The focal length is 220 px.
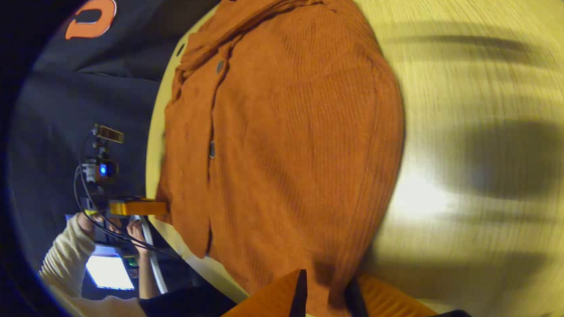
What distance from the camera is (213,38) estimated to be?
284 millimetres

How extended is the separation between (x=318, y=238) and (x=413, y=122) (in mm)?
110

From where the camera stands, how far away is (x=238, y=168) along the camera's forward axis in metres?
0.211

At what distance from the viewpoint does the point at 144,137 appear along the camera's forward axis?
101.8 cm

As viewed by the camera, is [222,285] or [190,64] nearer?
[222,285]

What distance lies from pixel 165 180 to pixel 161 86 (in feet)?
1.629

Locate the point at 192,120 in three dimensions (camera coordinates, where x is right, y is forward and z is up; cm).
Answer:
(-14.6, 32.2, 7.0)

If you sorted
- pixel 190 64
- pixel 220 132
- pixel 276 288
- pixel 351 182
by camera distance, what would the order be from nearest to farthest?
1. pixel 276 288
2. pixel 351 182
3. pixel 220 132
4. pixel 190 64

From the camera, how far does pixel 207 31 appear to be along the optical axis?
0.349 m

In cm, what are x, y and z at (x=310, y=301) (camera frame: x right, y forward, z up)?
(1.7, 13.9, -13.3)

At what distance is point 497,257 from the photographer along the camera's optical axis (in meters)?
0.063

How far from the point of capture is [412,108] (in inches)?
4.48

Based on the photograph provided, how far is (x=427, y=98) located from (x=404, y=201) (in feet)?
0.250

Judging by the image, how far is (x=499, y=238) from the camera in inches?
2.57

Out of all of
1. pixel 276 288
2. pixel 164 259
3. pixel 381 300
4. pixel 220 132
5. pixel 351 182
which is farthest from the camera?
pixel 164 259

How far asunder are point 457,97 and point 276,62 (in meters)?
0.165

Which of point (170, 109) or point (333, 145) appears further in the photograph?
point (170, 109)

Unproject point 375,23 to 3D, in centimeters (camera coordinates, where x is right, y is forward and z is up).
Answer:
(6.9, 13.4, 13.1)

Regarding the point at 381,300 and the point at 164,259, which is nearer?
the point at 381,300

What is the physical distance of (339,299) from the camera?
0.115m

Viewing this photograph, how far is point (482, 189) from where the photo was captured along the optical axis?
0.079 meters

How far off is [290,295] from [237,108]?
0.657 feet

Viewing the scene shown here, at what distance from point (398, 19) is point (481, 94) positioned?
0.319 feet
